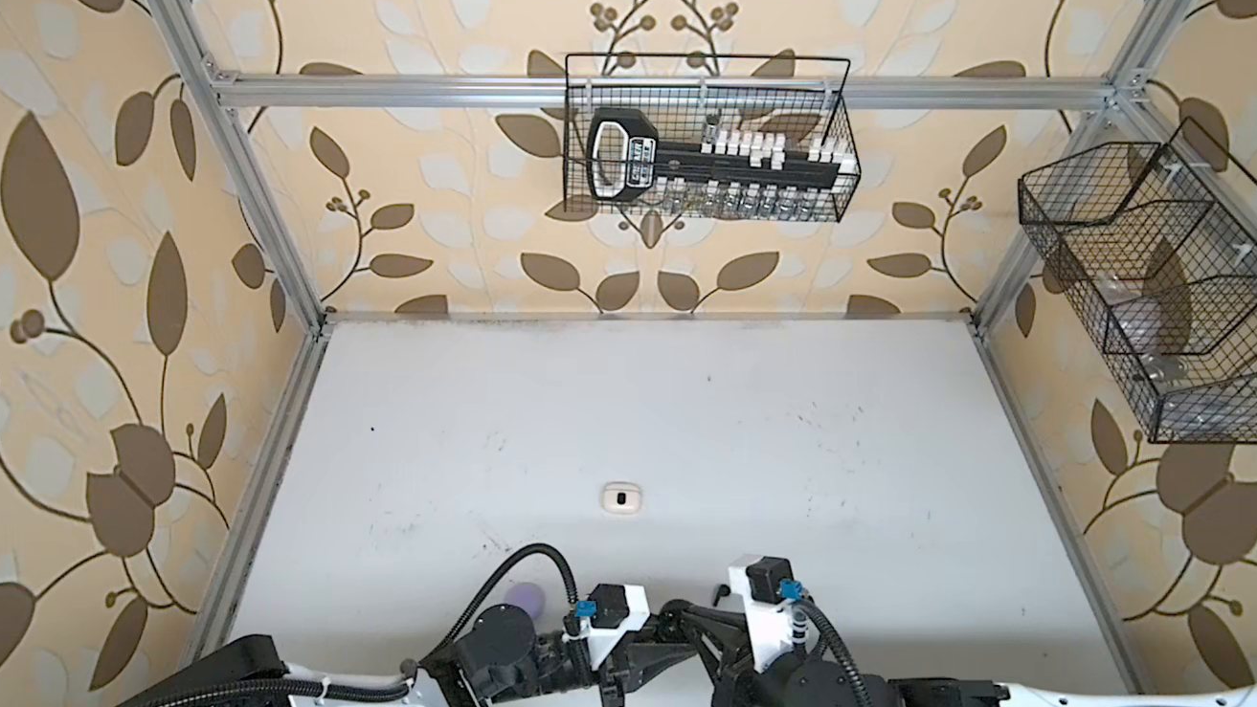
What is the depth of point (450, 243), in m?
1.149
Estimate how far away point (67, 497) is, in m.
0.720
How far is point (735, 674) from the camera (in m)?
0.580
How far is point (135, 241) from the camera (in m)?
0.829
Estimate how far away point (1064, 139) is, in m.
0.999
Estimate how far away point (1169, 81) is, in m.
0.870
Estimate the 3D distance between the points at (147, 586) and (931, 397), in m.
1.127
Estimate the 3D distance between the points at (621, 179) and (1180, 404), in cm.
62.2
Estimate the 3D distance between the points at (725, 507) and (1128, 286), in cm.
55.9
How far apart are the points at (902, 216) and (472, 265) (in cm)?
69.7
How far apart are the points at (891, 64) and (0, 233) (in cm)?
100.7
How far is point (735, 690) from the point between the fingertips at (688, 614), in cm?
11.1
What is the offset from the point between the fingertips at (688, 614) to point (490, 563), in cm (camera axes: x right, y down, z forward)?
-19.8, -4.3, 2.9
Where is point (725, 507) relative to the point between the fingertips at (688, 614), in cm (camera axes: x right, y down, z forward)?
8.6, -5.5, 29.7
